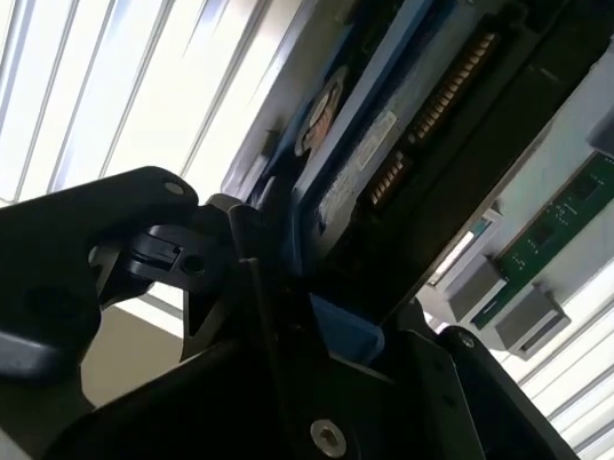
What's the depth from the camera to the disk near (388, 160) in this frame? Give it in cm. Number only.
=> 9.7
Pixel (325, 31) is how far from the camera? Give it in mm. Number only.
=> 208
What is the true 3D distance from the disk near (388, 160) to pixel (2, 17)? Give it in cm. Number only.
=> 22.1
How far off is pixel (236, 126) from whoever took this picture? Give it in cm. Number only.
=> 23.5
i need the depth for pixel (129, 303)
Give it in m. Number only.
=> 0.285
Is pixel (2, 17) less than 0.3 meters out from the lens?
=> Yes.
